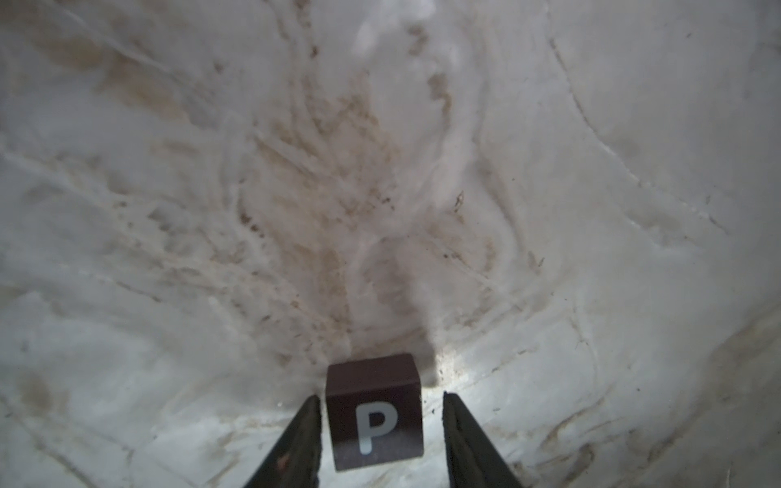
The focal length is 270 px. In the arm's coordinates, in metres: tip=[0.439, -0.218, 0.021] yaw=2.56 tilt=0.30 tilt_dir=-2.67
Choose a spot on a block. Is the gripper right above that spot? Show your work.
Block: pixel (372, 388)
Where the gripper would land: (386, 409)
Error right in the image ≈ -0.005 m
Error up in the image ≈ 0.013 m
Image right, in the arm's axes = (cos(yaw), sin(yaw)) = (cos(2.56), sin(2.56)) = (-0.836, 0.549)
Image up, in the arm's axes = (-sin(yaw), cos(yaw)) = (-0.549, -0.836)
Move = error right · image right + error up · image up = -0.005 · (-0.836, 0.549) + 0.013 · (-0.549, -0.836) = (-0.003, -0.014) m
Goal = tip + move = (0.439, -0.218) + (-0.003, -0.014) = (0.436, -0.232) m
Distance to move = √((-0.003)² + (-0.014)²) = 0.014 m
Lined up (within 0.02 m)? 0.014 < 0.02, so yes
